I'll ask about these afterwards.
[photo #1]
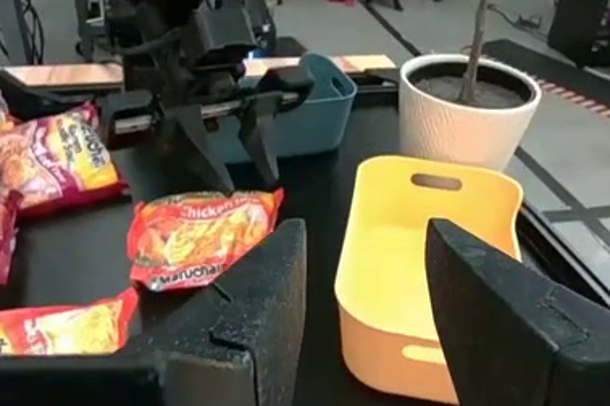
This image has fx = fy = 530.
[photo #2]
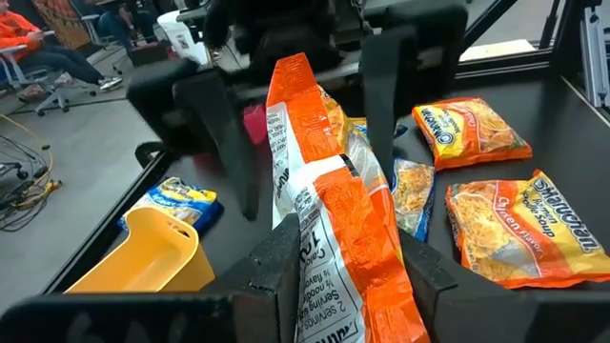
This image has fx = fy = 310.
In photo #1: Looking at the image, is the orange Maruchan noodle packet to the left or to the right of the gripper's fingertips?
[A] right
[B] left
[B] left
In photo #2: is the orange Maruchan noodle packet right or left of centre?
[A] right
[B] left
[A] right
